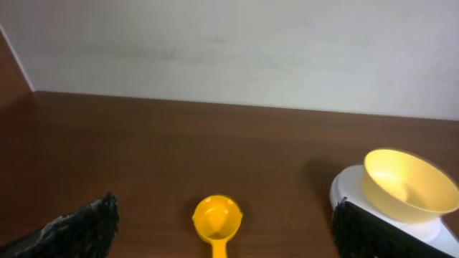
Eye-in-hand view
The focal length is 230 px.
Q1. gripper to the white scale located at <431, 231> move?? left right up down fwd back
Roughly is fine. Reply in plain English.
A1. 28 cm to the right, 19 cm down and 15 cm forward to reach the white scale.

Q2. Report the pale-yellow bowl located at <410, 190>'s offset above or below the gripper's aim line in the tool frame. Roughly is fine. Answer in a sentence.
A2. The up/down move of the end effector in its own frame that lines it up with the pale-yellow bowl located at <410, 190> is 18 cm down.

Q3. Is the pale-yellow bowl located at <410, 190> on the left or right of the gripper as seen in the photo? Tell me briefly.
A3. My answer: right.

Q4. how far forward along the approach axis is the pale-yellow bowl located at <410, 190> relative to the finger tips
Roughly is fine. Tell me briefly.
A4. Something like 22 cm.

